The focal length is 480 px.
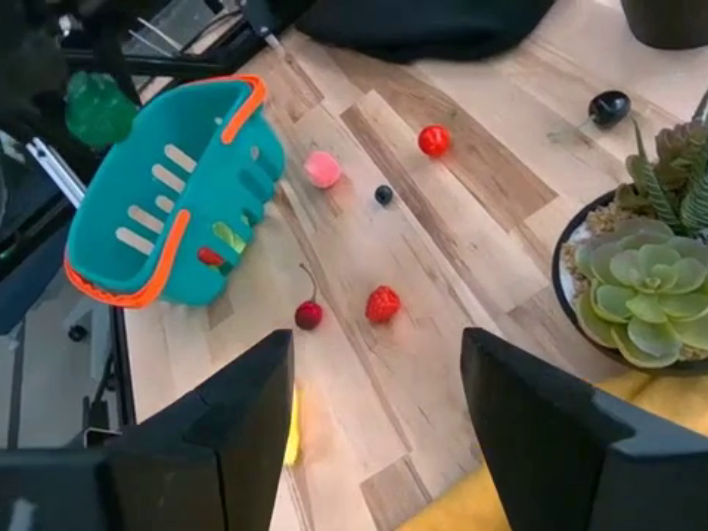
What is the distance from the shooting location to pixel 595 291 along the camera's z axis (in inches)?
8.65

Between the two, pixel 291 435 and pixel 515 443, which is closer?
pixel 515 443

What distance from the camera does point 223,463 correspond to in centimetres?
6.0

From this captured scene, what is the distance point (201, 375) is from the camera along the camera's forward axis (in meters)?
0.420

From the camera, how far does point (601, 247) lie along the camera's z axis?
228 millimetres

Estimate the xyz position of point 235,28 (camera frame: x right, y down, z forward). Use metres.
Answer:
(-0.166, -0.330, 0.658)

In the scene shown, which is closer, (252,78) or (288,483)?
(288,483)

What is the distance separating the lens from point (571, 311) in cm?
24.1

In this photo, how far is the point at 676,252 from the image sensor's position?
0.210 meters

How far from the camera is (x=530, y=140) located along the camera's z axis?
1.208 feet

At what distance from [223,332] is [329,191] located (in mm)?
163

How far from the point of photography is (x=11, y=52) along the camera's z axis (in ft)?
0.870

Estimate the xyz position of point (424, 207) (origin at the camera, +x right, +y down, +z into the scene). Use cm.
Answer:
(5.6, -4.7, 38.7)

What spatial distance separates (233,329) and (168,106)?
253mm

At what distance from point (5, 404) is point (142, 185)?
7.508ft

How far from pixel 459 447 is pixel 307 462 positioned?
110mm

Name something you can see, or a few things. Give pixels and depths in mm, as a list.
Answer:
- pink ball (322,168): 436 mm
- red ball (434,140): 391 mm
- cherry (309,313): 378 mm
- strawberry (382,304): 346 mm
